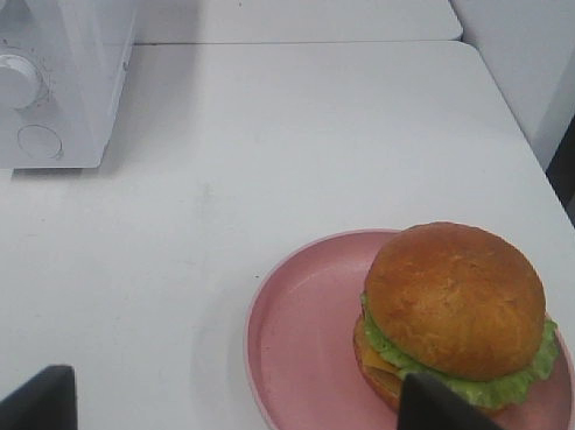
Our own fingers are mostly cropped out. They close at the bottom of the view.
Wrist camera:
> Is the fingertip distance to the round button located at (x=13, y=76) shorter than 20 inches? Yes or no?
Yes.
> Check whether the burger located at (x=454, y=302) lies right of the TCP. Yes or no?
Yes.
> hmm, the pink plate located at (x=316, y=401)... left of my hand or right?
Easy: right.
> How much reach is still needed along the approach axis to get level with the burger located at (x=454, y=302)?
Looks like 18.7 centimeters.
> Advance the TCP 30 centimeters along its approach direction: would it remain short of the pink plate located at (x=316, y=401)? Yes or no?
No.
